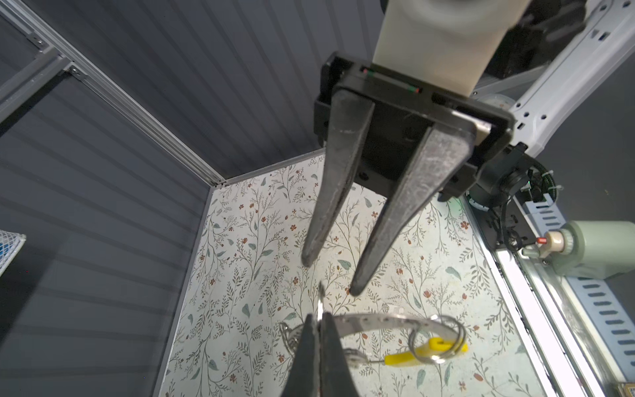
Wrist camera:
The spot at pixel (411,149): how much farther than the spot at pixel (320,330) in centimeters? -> 4.2 cm.
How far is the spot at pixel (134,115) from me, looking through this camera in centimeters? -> 60.4 cm.
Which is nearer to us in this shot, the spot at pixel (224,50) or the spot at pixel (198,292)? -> The spot at pixel (224,50).
